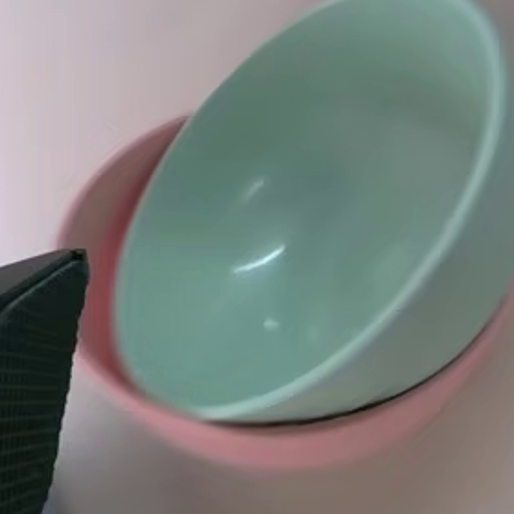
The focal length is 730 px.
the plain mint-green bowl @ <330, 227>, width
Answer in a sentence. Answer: I'd estimate 12.2 cm.
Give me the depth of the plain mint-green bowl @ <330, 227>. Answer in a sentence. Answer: I'd say 24.0 cm.
